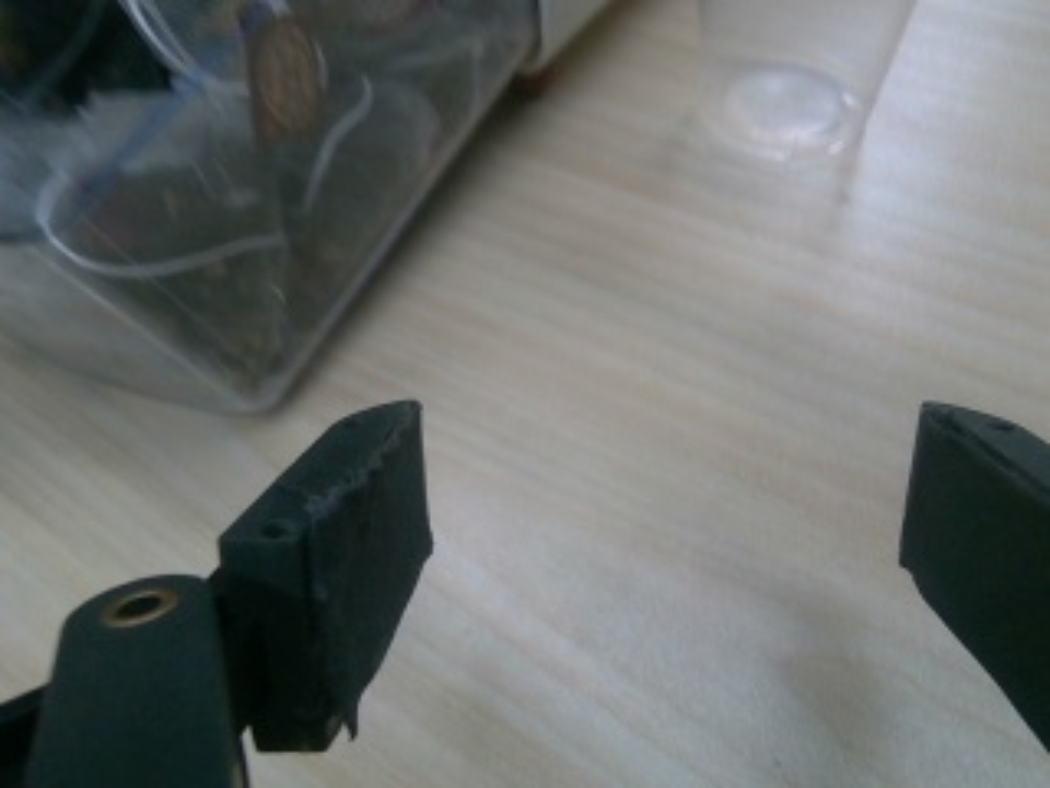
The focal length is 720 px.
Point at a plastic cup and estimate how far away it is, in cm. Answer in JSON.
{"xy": [795, 54], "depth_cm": 17.3}
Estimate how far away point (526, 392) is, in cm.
15.1
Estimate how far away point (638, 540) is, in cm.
13.3
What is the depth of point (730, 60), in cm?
18.2
